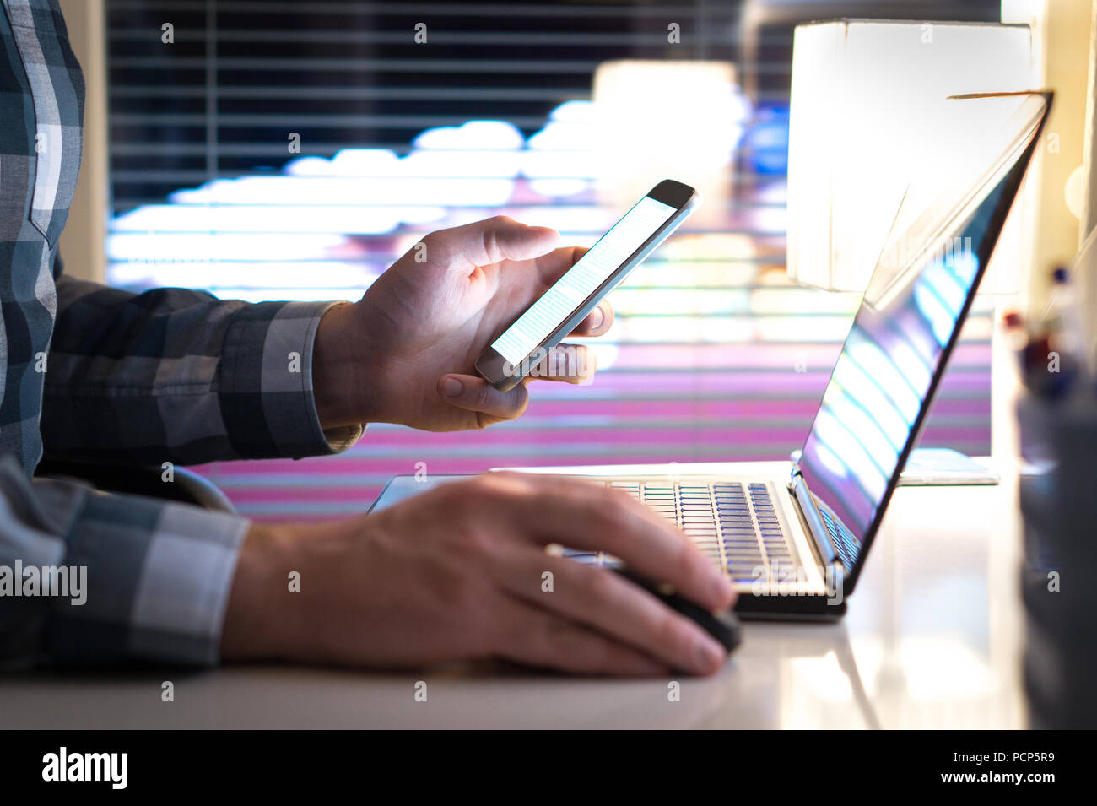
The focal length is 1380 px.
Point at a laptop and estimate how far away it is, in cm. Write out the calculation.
Position in the image: (865, 388)
Edge pixels: (727, 575), (1051, 98)
Span in pixels = √((1051 − 727)² + (575 − 98)²) = 577 px
Actual span ≈ 27.4 cm
Distance from the camera = focal length × actual span / span in pixels = 1380 × 27.4 / 577 = 65.5 cm
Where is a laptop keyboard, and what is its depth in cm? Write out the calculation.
Position in the image: (716, 523)
Edge pixels: (610, 486), (788, 538)
Span in pixels = √((788 − 610)² + (538 − 486)²) = 185 px
Actual span ≈ 9.5 cm
Distance from the camera = focal length × actual span / span in pixels = 1380 × 9.5 / 185 = 70.9 cm
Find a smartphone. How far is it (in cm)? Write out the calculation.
Position in the image: (586, 284)
Edge pixels: (485, 378), (687, 186)
Span in pixels = √((687 − 485)² + (378 − 186)²) = 279 px
Actual span ≈ 16.7 cm
Distance from the camera = focal length × actual span / span in pixels = 1380 × 16.7 / 279 = 82.6 cm
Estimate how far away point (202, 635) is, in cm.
55.0
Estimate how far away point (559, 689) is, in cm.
55.2
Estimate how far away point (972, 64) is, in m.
0.984
